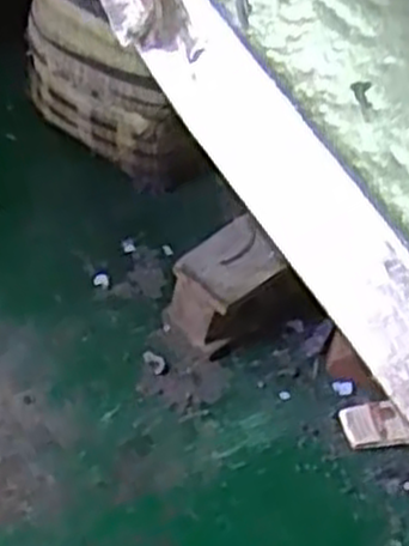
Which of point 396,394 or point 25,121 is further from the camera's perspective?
point 25,121

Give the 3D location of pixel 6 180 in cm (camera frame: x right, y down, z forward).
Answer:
(-29.9, -13.9, 139.2)

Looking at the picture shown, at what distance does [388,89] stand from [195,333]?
28.95 inches

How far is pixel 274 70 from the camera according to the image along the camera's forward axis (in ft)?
1.704

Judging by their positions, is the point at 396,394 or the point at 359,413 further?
the point at 359,413

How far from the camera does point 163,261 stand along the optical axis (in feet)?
4.330

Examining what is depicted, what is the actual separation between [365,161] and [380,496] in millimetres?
770

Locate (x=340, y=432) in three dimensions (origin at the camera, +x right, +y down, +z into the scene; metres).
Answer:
(0.178, 0.210, 1.211)

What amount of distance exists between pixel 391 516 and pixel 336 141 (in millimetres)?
768

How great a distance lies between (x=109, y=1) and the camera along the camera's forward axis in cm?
57.3

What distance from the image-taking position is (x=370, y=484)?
3.820 ft

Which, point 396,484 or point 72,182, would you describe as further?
point 72,182

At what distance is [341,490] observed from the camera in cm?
115.2

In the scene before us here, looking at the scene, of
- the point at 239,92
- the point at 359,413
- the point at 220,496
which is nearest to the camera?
the point at 239,92

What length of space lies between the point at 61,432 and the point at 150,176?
1.481ft

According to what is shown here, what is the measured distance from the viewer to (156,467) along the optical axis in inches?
44.00

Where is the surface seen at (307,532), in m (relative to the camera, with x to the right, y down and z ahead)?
(0.127, 0.313, 1.101)

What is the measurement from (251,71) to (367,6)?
9.4 cm

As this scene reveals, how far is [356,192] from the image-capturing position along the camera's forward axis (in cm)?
46.1

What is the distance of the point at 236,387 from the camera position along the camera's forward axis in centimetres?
122.4

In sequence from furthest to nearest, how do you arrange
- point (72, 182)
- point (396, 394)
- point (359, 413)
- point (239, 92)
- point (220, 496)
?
point (72, 182)
point (359, 413)
point (220, 496)
point (239, 92)
point (396, 394)

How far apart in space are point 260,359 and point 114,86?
431mm

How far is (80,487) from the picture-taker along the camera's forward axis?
42.69 inches
